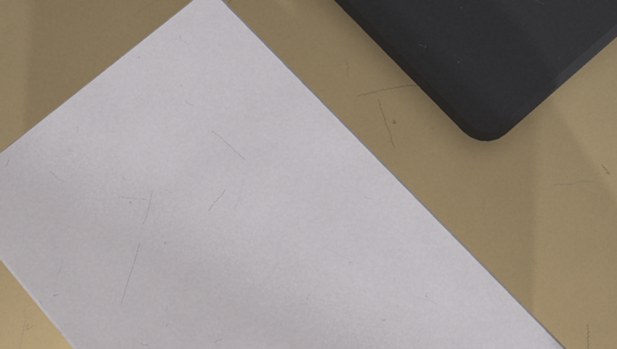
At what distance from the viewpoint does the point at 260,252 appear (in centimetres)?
20.4

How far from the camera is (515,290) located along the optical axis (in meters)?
0.255

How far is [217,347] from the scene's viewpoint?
0.647 feet

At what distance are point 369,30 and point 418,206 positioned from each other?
0.086m

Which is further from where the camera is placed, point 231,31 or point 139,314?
point 231,31

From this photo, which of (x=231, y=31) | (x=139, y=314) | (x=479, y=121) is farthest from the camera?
(x=479, y=121)

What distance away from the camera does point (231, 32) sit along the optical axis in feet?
0.722

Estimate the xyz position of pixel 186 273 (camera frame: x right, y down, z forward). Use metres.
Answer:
(-0.029, 0.023, 0.202)

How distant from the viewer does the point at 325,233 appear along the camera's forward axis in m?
0.205

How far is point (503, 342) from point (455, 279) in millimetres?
18

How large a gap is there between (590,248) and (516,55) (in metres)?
0.063

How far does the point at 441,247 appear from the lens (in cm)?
20.4

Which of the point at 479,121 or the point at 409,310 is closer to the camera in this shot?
the point at 409,310

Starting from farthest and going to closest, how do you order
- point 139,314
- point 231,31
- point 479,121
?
point 479,121, point 231,31, point 139,314

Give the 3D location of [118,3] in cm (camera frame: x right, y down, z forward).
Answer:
(-6.2, -5.6, 28.2)

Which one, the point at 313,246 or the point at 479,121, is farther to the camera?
the point at 479,121

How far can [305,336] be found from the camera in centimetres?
19.8

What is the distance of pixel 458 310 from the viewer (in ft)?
0.655

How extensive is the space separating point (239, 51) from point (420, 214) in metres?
0.062

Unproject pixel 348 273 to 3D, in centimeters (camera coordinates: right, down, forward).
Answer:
(0.9, 2.3, 20.2)

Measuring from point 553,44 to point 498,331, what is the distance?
106mm

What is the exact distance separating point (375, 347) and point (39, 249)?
82 millimetres

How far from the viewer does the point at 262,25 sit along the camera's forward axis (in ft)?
0.919
